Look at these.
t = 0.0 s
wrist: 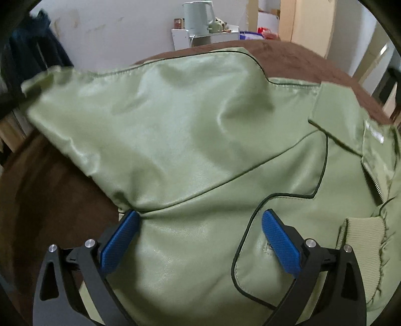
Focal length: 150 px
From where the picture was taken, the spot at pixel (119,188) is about 108 mm away.
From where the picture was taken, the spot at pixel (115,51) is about 726 mm away.
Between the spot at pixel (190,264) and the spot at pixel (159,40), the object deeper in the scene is the spot at pixel (159,40).
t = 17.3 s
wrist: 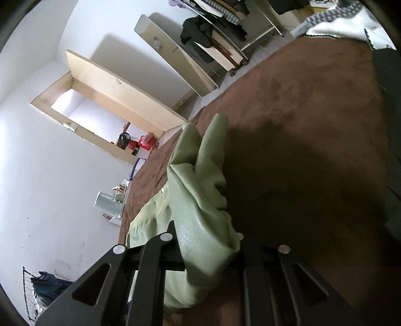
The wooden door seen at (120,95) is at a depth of 1795 mm.
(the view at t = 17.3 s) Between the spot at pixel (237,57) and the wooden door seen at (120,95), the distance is 1596 mm.
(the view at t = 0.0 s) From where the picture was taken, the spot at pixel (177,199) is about 112 mm away.
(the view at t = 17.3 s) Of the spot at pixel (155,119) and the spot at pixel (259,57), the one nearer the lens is the spot at pixel (259,57).
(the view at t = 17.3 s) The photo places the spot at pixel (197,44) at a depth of 1323 mm.
